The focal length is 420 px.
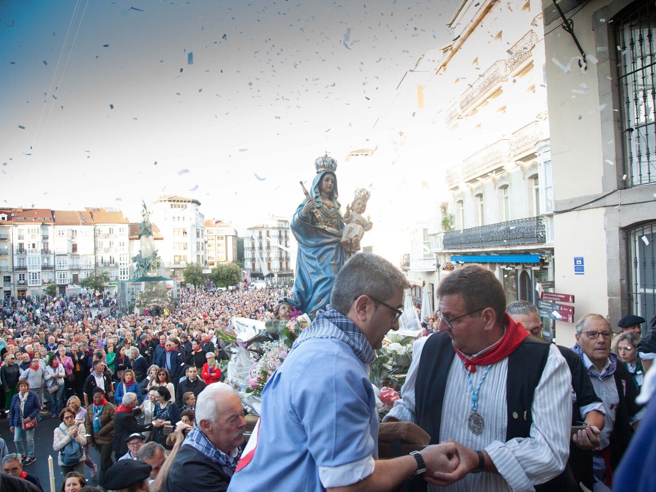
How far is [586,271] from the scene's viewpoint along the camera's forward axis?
786 centimetres

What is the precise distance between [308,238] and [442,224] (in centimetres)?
1762

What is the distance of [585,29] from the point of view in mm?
7489

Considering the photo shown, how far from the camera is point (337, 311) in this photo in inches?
56.8

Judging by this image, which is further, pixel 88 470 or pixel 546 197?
pixel 546 197

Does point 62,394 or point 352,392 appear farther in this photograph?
point 62,394

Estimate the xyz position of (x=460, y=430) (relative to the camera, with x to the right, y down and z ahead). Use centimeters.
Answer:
(57, 78, 179)

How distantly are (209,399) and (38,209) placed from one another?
6303 cm

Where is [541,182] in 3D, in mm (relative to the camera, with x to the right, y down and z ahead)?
(7011, -2082, 13814)

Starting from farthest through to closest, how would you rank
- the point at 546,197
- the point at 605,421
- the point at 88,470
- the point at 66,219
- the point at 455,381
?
the point at 66,219
the point at 546,197
the point at 88,470
the point at 605,421
the point at 455,381

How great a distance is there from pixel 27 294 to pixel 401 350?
58042 mm

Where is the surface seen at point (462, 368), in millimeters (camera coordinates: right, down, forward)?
(586, 535, 1835)

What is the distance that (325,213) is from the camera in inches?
182

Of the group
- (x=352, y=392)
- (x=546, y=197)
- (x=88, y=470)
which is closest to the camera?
(x=352, y=392)

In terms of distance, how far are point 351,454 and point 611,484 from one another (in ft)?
9.42

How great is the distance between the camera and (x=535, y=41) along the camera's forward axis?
583 inches

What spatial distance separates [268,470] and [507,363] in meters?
1.05

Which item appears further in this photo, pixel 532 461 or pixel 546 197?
pixel 546 197

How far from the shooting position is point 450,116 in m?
20.9

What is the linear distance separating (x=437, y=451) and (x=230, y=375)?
113 inches

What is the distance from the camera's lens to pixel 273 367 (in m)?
3.26

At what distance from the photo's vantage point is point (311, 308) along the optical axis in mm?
4493

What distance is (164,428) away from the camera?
5.01 metres
